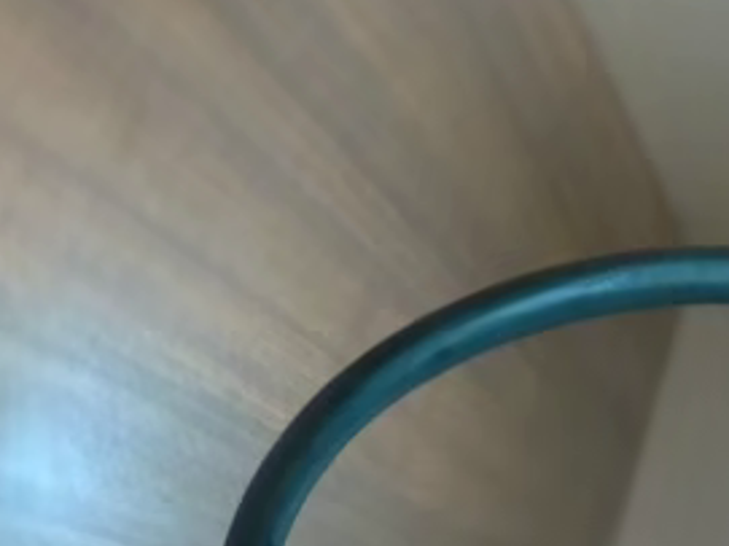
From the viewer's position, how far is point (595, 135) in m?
0.761

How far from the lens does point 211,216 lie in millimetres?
407

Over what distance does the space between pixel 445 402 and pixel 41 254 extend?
1.154ft

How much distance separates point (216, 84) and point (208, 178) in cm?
4.3

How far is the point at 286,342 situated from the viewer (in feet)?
1.529

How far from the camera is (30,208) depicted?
0.325 meters

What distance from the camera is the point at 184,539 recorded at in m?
0.421

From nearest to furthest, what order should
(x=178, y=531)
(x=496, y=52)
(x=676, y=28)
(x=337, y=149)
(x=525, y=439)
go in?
1. (x=178, y=531)
2. (x=337, y=149)
3. (x=496, y=52)
4. (x=676, y=28)
5. (x=525, y=439)

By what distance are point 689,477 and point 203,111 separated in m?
0.751

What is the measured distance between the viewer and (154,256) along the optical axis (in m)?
0.381

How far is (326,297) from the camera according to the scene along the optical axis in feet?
1.607

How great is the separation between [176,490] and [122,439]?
48 mm

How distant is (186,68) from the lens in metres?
0.382

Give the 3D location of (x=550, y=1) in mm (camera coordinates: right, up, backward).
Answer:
(130, 195, -657)

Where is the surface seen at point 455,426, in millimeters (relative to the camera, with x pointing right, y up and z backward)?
(63, -110, -638)

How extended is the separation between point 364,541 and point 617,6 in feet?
1.401

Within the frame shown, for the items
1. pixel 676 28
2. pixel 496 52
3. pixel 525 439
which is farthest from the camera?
pixel 525 439

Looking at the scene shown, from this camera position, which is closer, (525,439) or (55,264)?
(55,264)

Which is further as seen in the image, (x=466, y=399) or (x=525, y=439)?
(x=525, y=439)

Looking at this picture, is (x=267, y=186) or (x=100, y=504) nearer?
(x=100, y=504)

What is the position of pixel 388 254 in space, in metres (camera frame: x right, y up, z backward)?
(0.013, 0.011, -0.535)

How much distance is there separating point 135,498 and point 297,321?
13.2 cm

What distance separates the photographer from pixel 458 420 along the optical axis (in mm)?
640
